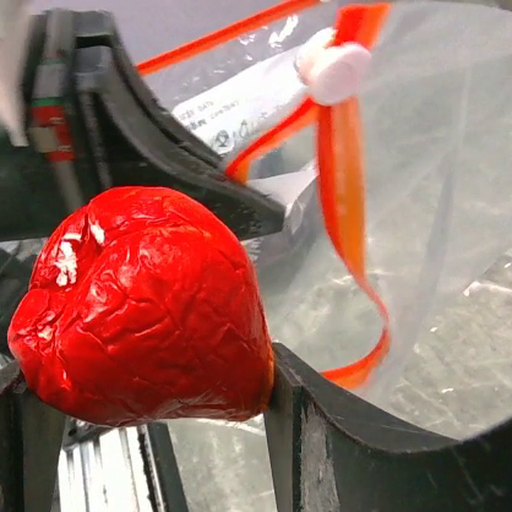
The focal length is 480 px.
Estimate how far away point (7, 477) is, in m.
0.094
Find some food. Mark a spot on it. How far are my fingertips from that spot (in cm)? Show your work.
Where the fingertips would meet: at (177, 345), depth ≈ 14.9 cm
Food: at (139, 323), depth ≈ 9.2 cm
Forward = object depth - fingertip depth = 9.2 - 14.9 = -5.7 cm
Right of the fingertips ≈ -0.6 cm
Down from the fingertips ≈ -1.0 cm
Total distance = √(forward² + right² + down²) = √((-5.7)² + (-0.6)² + (-1.0)²) = 5.8 cm
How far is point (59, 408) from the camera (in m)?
0.101
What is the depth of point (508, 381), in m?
0.307
